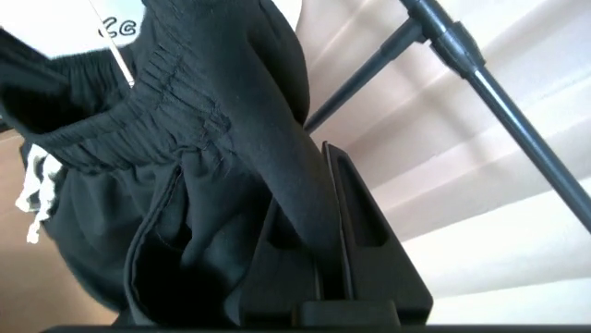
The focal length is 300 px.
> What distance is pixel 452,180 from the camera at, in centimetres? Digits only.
64
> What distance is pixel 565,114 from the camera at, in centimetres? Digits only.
46
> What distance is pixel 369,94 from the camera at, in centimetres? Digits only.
70
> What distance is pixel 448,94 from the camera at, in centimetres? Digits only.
59
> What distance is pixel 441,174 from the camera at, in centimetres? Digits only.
65
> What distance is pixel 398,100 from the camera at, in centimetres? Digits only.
66
